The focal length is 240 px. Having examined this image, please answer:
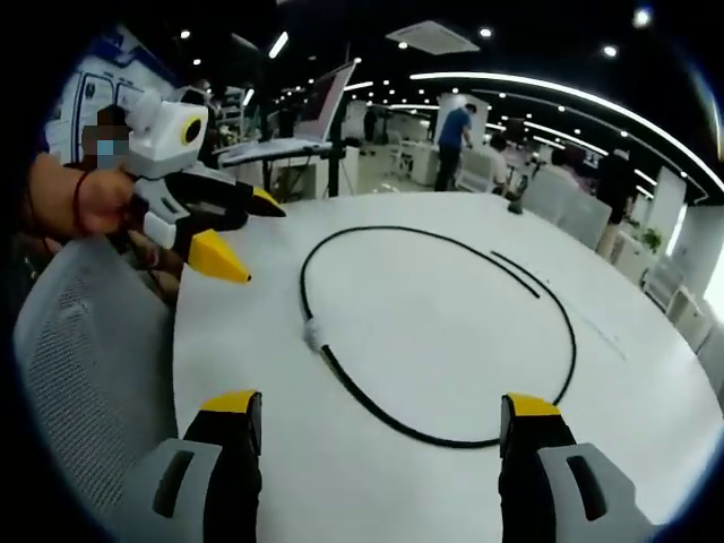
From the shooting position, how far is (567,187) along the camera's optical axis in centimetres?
80.0

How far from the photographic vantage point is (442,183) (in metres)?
3.36

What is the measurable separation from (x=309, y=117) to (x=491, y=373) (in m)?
0.79

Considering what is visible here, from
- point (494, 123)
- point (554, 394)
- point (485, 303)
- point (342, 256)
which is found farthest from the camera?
point (494, 123)

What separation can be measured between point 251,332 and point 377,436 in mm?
169

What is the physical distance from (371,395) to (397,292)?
15.5 centimetres

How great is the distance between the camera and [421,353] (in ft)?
0.80

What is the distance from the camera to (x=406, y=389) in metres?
0.21

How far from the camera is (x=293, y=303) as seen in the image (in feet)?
0.92

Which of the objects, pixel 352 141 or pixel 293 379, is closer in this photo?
pixel 293 379

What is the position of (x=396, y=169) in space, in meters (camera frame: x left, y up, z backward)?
(-0.455, 2.242, -4.354)

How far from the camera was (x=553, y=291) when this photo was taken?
0.38m

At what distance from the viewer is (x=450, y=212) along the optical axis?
0.64 metres

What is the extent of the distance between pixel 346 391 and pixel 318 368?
3.7 centimetres

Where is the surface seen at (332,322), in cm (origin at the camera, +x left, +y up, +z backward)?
(4.6, -4.5, -26.4)

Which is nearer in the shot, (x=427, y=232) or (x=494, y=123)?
(x=427, y=232)

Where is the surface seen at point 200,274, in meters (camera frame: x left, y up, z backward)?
(0.267, 0.013, -0.301)

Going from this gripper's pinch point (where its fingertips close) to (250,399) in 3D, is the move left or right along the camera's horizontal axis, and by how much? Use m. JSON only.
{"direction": "left", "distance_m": 0.059}

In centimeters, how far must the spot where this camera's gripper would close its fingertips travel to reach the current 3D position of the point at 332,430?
8.1

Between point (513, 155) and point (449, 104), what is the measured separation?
265.0cm

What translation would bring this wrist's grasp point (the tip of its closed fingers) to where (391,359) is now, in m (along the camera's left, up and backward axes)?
(-0.015, -0.016, -0.108)

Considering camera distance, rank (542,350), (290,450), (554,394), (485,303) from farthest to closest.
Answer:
(485,303), (542,350), (554,394), (290,450)

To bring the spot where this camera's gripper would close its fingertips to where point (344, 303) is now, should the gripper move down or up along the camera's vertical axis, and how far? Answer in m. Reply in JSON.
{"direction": "up", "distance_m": 0.036}

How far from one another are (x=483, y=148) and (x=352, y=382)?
3.03 m

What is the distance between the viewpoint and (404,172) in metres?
4.26

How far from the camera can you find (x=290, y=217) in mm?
490
